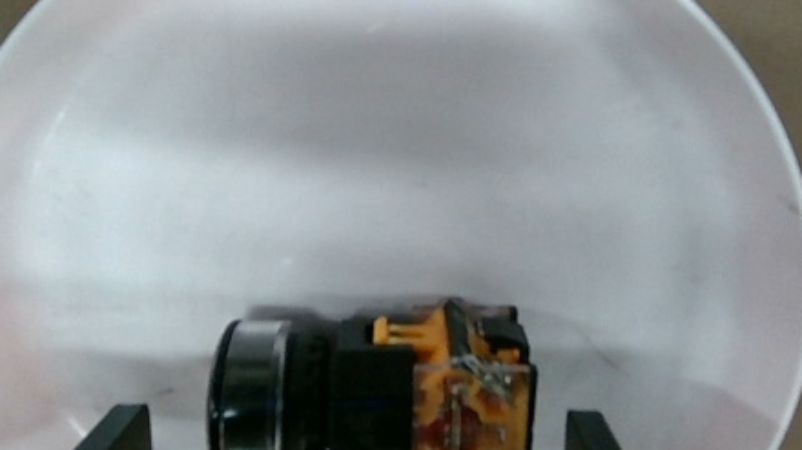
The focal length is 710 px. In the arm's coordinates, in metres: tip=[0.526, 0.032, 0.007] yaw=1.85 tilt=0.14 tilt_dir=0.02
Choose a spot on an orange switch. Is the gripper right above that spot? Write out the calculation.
Orange switch: pixel (436, 432)
Where the gripper would land: (364, 427)
Error right in the image ≈ 0.017 m
Error up in the image ≈ 0.011 m
Image right, in the arm's axes = (cos(yaw), sin(yaw)) = (cos(1.85), sin(1.85)) = (-0.276, 0.961)
Image up, in the arm's axes = (-sin(yaw), cos(yaw)) = (-0.961, -0.276)
Move = error right * image right + error up * image up = 0.017 * (-0.276, 0.961) + 0.011 * (-0.961, -0.276) = (-0.015, 0.013) m
Goal = tip + move = (0.526, 0.032) + (-0.015, 0.013) = (0.511, 0.045) m
Distance to move = sqrt((-0.015)^2 + 0.013^2) = 0.01985 m
Lined up (within 0.02 m)? 0.01985 < 0.02, so yes
